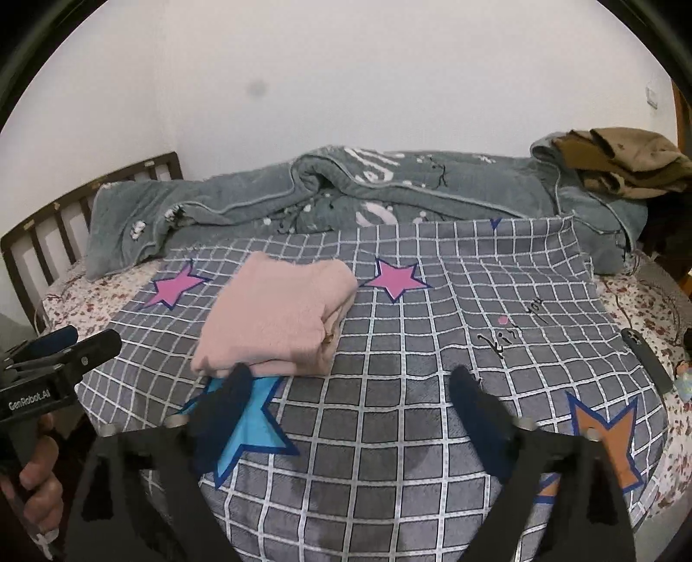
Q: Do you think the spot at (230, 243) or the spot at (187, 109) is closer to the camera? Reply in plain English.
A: The spot at (230, 243) is nearer the lens.
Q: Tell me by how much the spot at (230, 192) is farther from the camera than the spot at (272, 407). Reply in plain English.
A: Estimated 398 mm.
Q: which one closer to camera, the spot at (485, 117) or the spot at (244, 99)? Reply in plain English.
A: The nearer one is the spot at (485, 117).
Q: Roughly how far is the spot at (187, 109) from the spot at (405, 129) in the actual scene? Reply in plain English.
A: Approximately 990 mm.
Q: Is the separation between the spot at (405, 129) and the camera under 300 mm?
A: no
